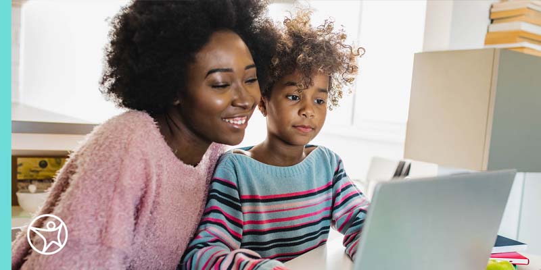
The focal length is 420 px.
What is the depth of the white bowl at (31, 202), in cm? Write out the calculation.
Endpoints: (16, 195), (47, 195)
Actual size ~ 7.9 cm
Size in pixels = 47 - 16 = 31 px
Depth = focal length * actual size / size in pixels = 420 * 7.9 / 31 = 107.0 cm
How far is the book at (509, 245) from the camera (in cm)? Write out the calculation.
Endpoints: (495, 240), (525, 250)
Actual size ~ 8.4 cm
Size in pixels = sqrt((525 - 495)**2 + (250 - 240)**2) = 32 px
Depth = focal length * actual size / size in pixels = 420 * 8.4 / 32 = 110.2 cm
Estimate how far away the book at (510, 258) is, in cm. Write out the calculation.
Endpoints: (490, 257), (528, 258)
Actual size ~ 10.0 cm
Size in pixels = sqrt((528 - 490)**2 + (258 - 257)**2) = 38 px
Depth = focal length * actual size / size in pixels = 420 * 10.0 / 38 = 110.5 cm
